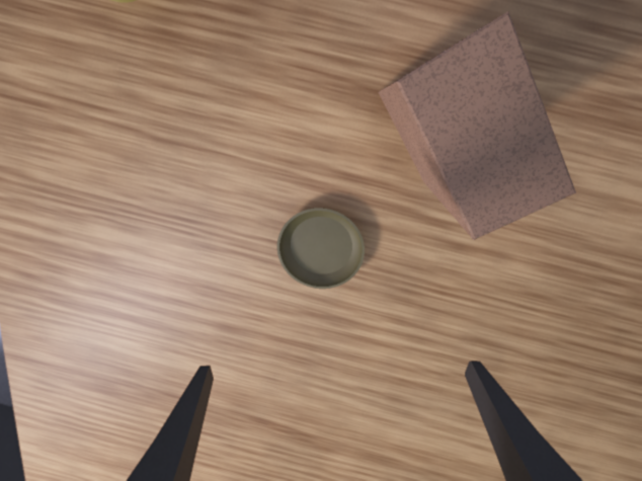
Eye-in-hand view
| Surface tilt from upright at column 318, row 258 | 90° |
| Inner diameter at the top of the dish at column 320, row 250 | 5.7 cm |
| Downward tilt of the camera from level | 67° |
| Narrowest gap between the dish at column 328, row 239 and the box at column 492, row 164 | 5.1 cm |
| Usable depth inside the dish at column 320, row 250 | 0.7 cm |
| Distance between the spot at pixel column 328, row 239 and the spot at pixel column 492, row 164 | 13.6 cm |
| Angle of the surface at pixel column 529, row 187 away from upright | 90° |
